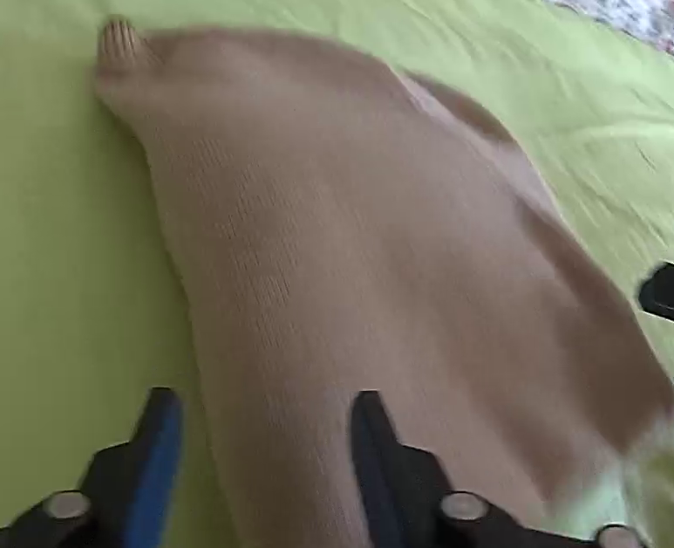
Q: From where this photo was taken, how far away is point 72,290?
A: 208 mm
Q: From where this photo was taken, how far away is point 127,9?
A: 333 mm
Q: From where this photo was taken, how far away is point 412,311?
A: 213 mm
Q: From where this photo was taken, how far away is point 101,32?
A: 291 mm
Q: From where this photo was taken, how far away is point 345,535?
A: 153 mm
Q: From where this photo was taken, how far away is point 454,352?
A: 214 mm
